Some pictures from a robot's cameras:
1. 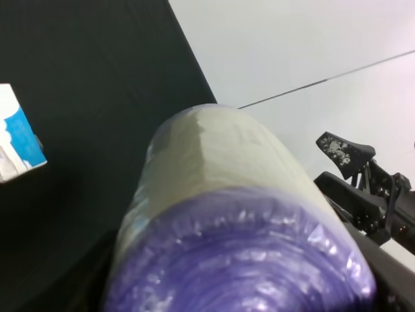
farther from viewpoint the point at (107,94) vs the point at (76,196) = The point at (107,94).
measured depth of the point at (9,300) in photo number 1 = 347 millimetres.
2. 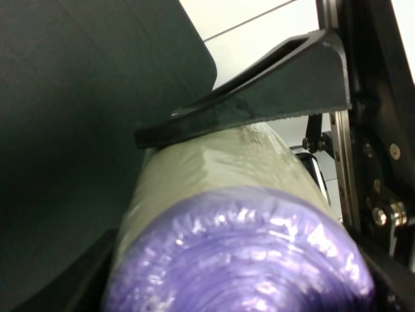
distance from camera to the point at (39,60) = 377 millimetres.
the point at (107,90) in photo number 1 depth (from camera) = 512 millimetres.
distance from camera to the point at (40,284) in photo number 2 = 333 millimetres.
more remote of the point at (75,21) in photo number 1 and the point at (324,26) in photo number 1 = The point at (324,26) in photo number 1.
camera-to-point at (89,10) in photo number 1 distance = 508 millimetres.
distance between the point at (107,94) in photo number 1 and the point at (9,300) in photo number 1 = 265 millimetres.
